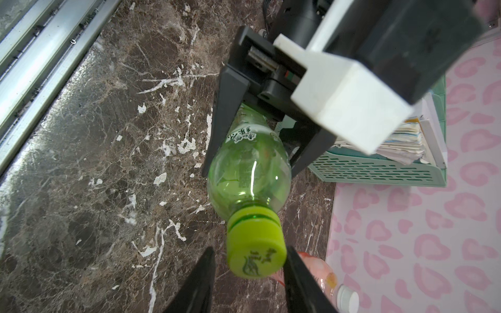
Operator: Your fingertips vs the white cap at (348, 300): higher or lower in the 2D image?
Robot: Higher.
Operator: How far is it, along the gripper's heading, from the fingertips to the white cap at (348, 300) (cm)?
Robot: 7.2
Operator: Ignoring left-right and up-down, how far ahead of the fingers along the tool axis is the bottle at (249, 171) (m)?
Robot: 0.030
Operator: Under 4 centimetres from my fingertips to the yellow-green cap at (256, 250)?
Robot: Yes.
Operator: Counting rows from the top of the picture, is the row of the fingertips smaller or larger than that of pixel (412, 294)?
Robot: Smaller.
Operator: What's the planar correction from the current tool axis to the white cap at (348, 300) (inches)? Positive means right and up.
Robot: (+5.4, -7.3)
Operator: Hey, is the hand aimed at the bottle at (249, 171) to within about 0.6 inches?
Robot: No.
